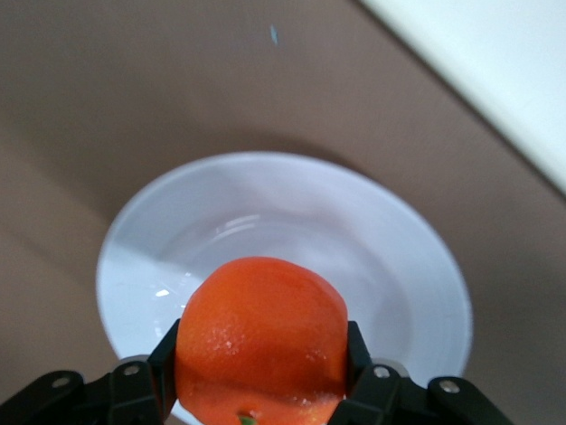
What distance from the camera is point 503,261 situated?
198mm

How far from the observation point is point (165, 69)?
189 mm

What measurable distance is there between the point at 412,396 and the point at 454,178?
0.395ft

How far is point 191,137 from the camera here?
20.3 cm

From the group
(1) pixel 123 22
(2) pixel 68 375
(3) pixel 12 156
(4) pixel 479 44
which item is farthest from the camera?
(3) pixel 12 156

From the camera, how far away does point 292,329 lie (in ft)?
0.407

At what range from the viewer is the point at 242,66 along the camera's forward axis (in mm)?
182

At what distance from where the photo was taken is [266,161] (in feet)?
0.589

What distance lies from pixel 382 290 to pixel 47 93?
0.740 feet

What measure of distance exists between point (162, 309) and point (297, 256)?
0.100 m

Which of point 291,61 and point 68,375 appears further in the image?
point 291,61

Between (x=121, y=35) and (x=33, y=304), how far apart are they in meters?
0.218

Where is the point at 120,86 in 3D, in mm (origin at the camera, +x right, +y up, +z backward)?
(-91, 71, -197)

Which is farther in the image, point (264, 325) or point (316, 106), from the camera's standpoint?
point (316, 106)

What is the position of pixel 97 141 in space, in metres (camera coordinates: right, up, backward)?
(-0.112, 0.043, -0.213)

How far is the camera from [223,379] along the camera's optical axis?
4.71 inches

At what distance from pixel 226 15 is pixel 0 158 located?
17.5 centimetres

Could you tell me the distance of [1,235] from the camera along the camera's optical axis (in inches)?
9.95

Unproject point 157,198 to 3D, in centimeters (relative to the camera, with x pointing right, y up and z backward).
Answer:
(-7.1, 0.8, -19.9)

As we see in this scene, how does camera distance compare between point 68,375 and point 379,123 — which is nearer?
point 68,375

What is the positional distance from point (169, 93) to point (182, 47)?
25 millimetres

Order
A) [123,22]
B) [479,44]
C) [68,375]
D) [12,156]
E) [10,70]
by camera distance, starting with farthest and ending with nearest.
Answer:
1. [12,156]
2. [10,70]
3. [123,22]
4. [479,44]
5. [68,375]

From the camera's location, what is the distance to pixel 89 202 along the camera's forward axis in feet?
0.759
